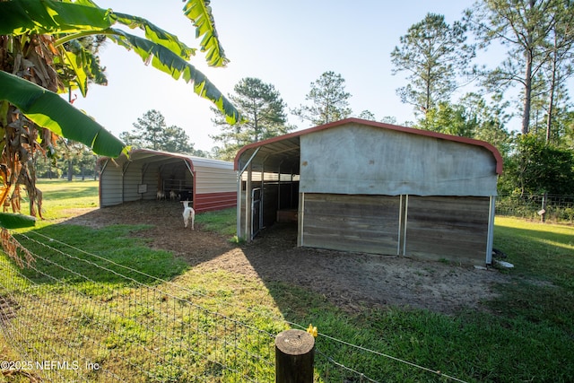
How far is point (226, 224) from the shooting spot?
1077 centimetres

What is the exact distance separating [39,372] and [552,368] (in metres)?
5.51

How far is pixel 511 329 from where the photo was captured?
3562mm

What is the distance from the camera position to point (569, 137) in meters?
22.8

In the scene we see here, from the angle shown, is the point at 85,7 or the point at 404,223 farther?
the point at 404,223

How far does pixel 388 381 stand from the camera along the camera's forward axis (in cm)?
259

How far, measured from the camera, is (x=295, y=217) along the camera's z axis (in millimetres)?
11594

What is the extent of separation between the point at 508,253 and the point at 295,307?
7.25 metres

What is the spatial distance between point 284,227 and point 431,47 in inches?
746

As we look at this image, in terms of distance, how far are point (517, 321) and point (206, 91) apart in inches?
235

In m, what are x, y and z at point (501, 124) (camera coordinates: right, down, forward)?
(20.16, -6.31, 23.70)

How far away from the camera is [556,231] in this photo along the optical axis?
1128 cm

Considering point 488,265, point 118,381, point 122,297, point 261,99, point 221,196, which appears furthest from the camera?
point 261,99

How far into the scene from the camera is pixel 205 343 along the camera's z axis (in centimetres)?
315

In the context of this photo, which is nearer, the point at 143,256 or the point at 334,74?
the point at 143,256

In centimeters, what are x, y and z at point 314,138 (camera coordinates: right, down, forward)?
(80, -155, 739)

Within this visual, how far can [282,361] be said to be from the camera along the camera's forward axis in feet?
4.56

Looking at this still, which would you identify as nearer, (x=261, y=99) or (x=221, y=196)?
(x=221, y=196)

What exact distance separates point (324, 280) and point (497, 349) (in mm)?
2809

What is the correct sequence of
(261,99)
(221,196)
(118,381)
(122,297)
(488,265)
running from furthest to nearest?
(261,99) → (221,196) → (488,265) → (122,297) → (118,381)

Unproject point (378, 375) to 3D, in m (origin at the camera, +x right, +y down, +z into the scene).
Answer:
(0.96, 1.94, 2.67)

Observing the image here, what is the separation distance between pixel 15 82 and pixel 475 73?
23.5 metres

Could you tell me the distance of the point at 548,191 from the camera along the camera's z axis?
47.4 feet
